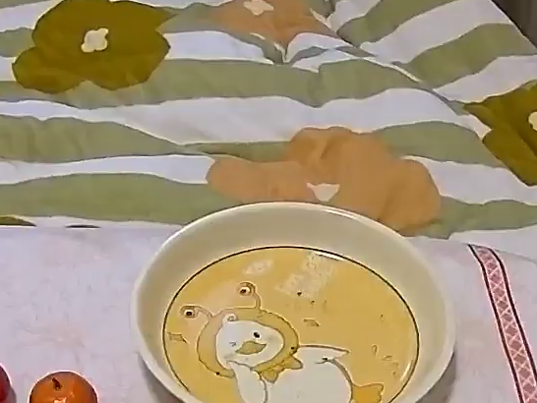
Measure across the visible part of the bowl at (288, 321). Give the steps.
Actual size ≈ 19.6 cm
Edges: (133, 321), (452, 321)
Size in the image = 452 - 133 = 319 px
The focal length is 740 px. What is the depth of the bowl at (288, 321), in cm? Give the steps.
Distance = focal length · actual size / size in the image = 740 · 19.6 / 319 = 45.5 cm
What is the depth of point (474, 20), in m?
1.146
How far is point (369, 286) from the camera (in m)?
0.498
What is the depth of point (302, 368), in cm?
44.6
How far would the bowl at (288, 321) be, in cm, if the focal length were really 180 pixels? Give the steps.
Distance = focal length · actual size / size in the image = 180 · 19.6 / 319 = 11.1 cm
